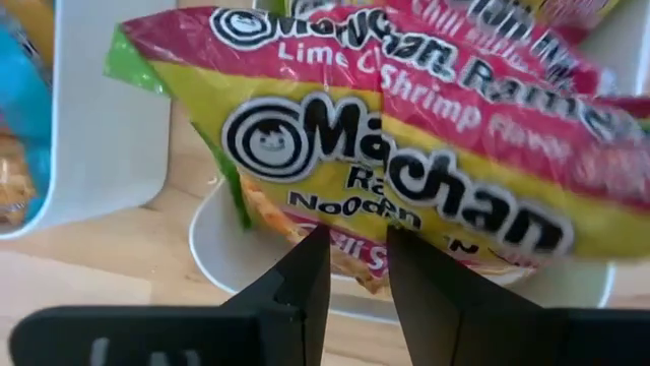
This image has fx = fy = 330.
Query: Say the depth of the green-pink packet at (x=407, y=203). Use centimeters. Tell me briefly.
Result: Seen from the camera, the green-pink packet at (x=407, y=203) lies at a depth of 8.3 cm.
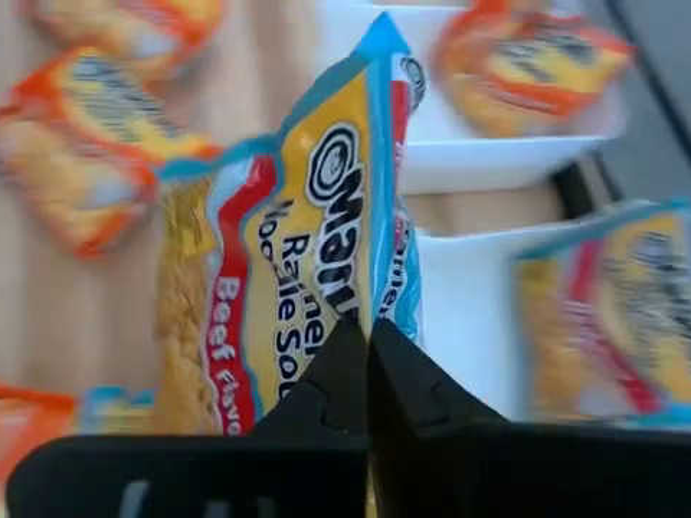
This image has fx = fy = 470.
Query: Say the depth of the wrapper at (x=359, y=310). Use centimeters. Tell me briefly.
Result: Seen from the camera, the wrapper at (x=359, y=310) lies at a depth of 10.6 cm.
